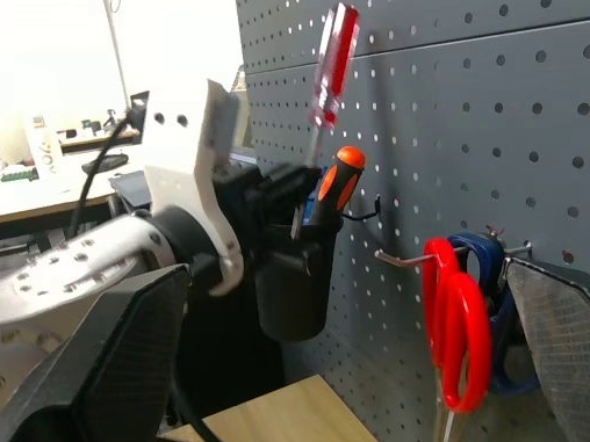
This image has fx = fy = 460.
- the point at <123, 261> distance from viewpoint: 224 millimetres
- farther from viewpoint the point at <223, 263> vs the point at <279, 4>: the point at <279, 4>
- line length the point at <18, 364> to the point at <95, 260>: 57 millimetres
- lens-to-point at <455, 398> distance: 228 millimetres
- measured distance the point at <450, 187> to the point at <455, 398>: 141 millimetres
